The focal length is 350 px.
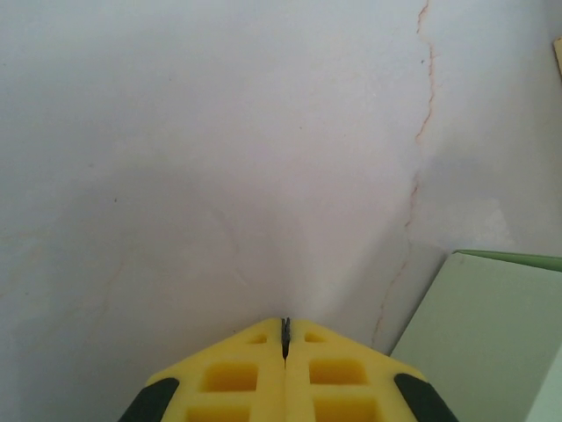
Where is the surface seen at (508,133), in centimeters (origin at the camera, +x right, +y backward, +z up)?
(8.5, -12.7, 2.9)

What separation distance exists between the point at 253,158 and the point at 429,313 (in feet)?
0.235

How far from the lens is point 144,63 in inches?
3.18

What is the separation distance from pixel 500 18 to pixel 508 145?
0.152ft

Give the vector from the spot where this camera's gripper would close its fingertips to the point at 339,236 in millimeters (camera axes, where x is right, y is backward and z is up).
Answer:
(15, -8, 27)

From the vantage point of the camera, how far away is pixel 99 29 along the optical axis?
0.077 m

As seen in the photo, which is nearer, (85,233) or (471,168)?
(85,233)

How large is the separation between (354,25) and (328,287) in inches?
3.05

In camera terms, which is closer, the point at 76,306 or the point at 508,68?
the point at 76,306

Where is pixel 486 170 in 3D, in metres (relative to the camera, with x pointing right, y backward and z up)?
(0.074, -0.123, 0.015)

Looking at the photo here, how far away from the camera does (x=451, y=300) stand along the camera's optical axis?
10.3cm

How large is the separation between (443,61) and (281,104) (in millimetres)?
62

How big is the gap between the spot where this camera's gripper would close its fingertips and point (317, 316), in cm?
1.1

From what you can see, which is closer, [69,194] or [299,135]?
[69,194]

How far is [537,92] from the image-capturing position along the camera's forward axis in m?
0.133

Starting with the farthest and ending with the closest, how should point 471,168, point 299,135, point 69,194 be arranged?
point 471,168 > point 299,135 > point 69,194

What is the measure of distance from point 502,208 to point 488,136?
2.7 centimetres

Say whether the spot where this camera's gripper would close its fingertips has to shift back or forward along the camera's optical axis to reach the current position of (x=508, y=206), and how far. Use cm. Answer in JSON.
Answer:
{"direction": "forward", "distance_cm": 3.4}

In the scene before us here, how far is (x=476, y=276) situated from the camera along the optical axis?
100mm

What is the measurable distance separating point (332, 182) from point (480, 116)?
65mm

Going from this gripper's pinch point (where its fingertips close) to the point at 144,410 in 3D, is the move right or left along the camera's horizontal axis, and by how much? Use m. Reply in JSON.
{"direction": "left", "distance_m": 0.023}

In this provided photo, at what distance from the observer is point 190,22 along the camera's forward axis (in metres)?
0.085

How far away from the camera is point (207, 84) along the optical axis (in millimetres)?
86

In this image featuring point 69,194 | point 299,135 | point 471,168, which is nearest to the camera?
point 69,194

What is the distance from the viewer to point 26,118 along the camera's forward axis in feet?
0.238

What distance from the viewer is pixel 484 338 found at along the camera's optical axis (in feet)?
0.286

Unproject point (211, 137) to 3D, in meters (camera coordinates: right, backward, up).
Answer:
(-0.018, -0.087, 0.018)
